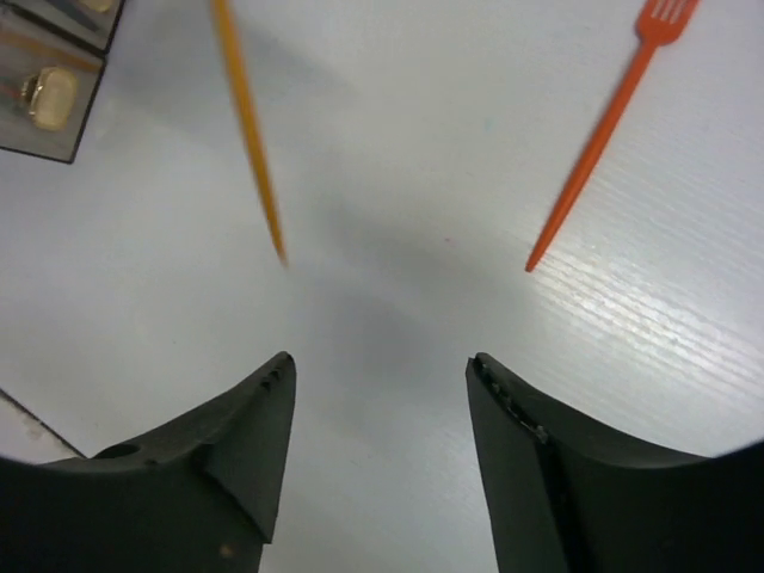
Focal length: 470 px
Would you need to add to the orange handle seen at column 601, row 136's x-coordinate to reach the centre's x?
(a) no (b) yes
a
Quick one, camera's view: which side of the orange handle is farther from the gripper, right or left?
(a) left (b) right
b
